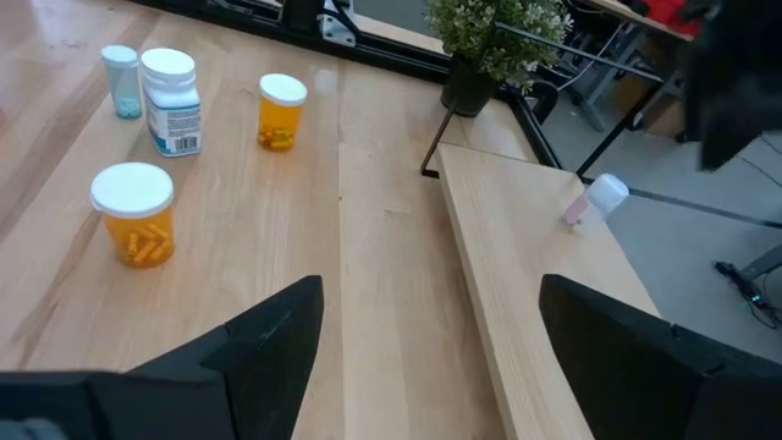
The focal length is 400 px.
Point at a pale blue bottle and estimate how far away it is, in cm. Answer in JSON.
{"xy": [120, 59], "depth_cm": 34.1}
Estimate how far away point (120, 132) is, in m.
0.362
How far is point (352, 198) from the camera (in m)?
0.405
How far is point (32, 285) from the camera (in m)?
0.255
